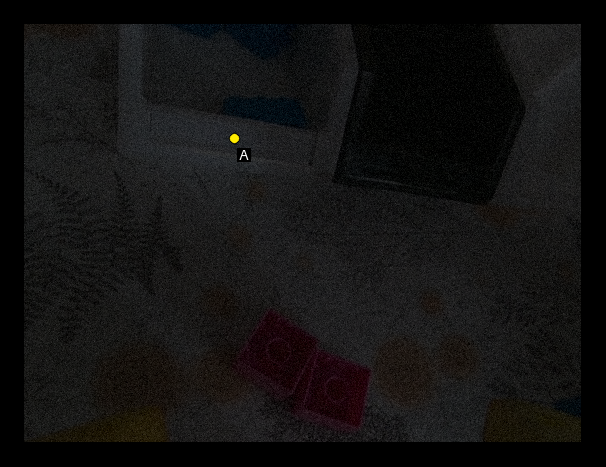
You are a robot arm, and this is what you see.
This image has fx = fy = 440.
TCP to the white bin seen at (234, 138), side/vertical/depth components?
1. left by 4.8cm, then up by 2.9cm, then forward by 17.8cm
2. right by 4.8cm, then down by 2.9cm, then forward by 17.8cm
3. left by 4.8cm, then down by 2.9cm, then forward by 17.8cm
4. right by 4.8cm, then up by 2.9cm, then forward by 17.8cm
1. left by 4.8cm, then up by 2.9cm, then forward by 17.8cm
